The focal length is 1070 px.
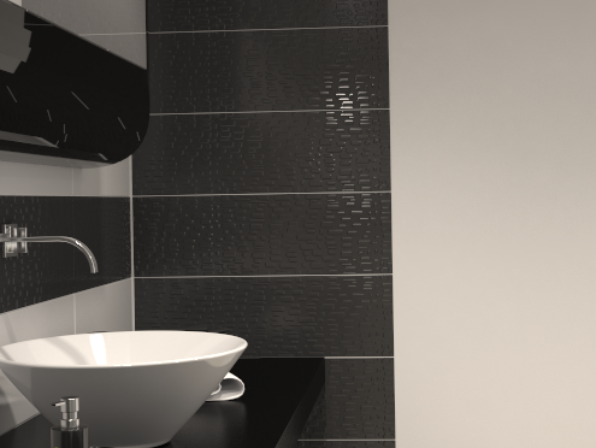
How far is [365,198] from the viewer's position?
3.61 m

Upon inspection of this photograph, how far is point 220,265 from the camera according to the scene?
12.0 ft

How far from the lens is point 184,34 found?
3.66 m

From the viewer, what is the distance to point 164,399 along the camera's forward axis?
7.28 feet

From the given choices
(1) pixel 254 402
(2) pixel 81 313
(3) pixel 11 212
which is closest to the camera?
(3) pixel 11 212

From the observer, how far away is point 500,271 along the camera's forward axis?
3571 mm

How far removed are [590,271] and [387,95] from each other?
0.90 meters

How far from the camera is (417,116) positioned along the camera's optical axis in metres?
3.59

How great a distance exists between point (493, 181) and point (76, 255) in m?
1.40

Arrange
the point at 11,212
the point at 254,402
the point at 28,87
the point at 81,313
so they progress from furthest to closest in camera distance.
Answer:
the point at 81,313 > the point at 254,402 > the point at 11,212 > the point at 28,87

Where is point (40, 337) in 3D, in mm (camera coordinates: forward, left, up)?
(2786, 664, -293)

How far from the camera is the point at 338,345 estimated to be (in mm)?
3630

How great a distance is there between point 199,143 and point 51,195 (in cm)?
86

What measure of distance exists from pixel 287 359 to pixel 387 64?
1.05m

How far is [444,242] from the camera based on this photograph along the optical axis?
11.8 feet

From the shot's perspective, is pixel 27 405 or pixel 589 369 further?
pixel 589 369

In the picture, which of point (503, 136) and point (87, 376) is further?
point (503, 136)

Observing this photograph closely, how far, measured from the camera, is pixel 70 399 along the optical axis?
1799 millimetres

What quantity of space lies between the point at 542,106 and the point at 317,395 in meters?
1.22

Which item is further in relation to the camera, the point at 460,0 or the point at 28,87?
the point at 460,0

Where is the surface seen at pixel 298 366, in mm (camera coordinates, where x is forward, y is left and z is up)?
(3439, -1, -458)

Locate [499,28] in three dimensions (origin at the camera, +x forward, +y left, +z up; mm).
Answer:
(3553, -676, 657)

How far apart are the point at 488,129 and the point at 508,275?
495mm
